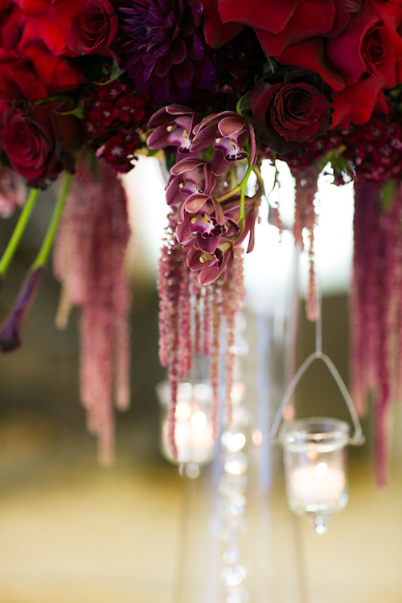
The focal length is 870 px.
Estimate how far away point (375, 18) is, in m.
0.615
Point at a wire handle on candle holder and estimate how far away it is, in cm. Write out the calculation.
Position in the image: (333, 371)
Endpoints: (317, 283), (349, 442)
Size in pixels = sqrt((349 - 317)**2 + (442 - 283)**2) = 162 px
Real size ~ 15.0 cm
Depth = focal length * real size / size in pixels = 870 * 15.0 / 162 = 80.6 cm
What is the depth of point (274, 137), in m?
0.615
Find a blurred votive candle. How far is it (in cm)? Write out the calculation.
Position in the image: (188, 424)
Endpoints: (185, 383), (191, 462)
Size in pixels = sqrt((191 - 185)**2 + (462 - 383)**2) = 79 px
Real size ~ 9.8 cm
Depth = focal length * real size / size in pixels = 870 * 9.8 / 79 = 107.9 cm
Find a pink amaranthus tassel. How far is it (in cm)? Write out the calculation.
Position in the image: (97, 293)
Endpoints: (90, 166), (107, 462)
Size in pixels = sqrt((107 - 90)**2 + (462 - 166)**2) = 296 px
Real size ~ 29.2 cm
Depth = focal length * real size / size in pixels = 870 * 29.2 / 296 = 85.8 cm
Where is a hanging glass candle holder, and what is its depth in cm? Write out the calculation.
Position in the image: (315, 449)
Endpoints: (317, 287), (317, 533)
Size in pixels = 533 - 287 = 246 px
Real size ~ 22.8 cm
Depth = focal length * real size / size in pixels = 870 * 22.8 / 246 = 80.6 cm
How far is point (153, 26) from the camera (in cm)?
62.6
